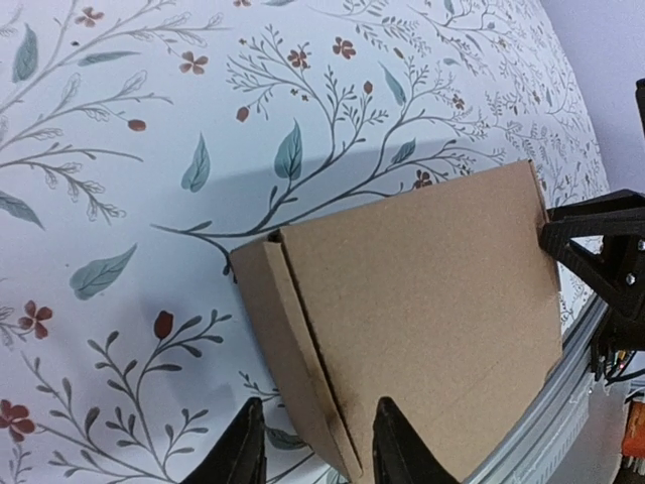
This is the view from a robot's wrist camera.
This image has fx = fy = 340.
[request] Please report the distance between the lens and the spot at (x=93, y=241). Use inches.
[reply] 4.6in or so.
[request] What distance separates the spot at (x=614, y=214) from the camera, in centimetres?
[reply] Its depth is about 14.6cm.
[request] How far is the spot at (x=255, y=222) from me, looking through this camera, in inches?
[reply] The spot at (x=255, y=222) sits about 5.9in away.
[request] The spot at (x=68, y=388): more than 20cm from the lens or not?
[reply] no
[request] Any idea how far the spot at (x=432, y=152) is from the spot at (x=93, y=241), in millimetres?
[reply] ~198mm
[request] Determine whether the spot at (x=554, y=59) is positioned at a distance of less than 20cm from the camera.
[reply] no
